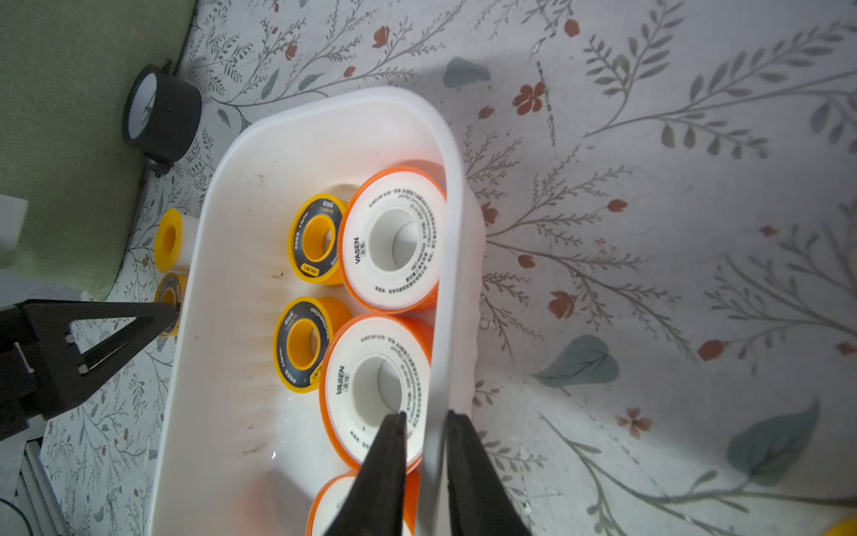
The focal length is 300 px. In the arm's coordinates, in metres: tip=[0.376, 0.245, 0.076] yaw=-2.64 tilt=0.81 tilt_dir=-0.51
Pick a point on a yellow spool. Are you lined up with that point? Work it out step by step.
Yellow spool: at (314, 259)
Where the gripper would land if it went straight down: (426, 433)
Gap right in the picture ≈ -0.095 m
Gap up in the picture ≈ 0.067 m
Picture right, in the arm's axes = (cos(yaw), sin(yaw)) = (cos(-2.64), sin(-2.64)) = (-0.877, -0.481)
Picture up, in the arm's axes = (-sin(yaw), cos(yaw)) = (0.481, -0.877)
Move = gap right × picture right + gap up × picture up = -0.095 × (-0.877, -0.481) + 0.067 × (0.481, -0.877) = (0.116, -0.013) m
Goal = tip + move = (0.376, 0.245) + (0.116, -0.013) = (0.492, 0.232) m
Distance to move = √(0.116² + (-0.013)²) = 0.117 m
Lined up (within 0.02 m)? 0.117 ≥ 0.02, so no
